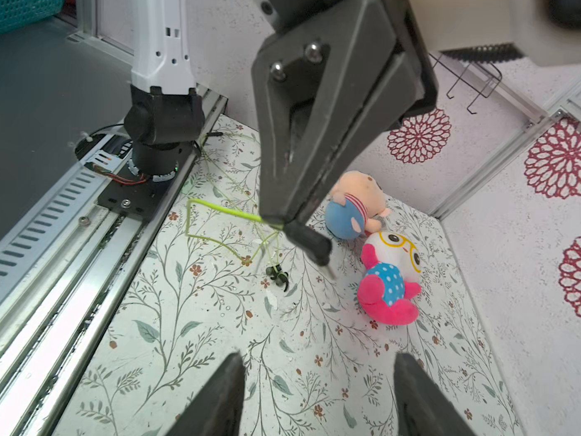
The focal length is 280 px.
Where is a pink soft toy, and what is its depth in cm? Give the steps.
Position in the image: (391, 255)
Edge pixels: (385, 323), (395, 232)
Span in the image = √((395 - 385)² + (323 - 232)²) = 92 px
Physical span ≈ 16.8 cm
Depth = focal length × physical span / span in the image = 280 × 16.8 / 92 = 51.1 cm
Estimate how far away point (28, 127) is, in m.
0.407
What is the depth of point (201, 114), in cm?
40.3
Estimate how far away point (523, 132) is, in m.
0.755
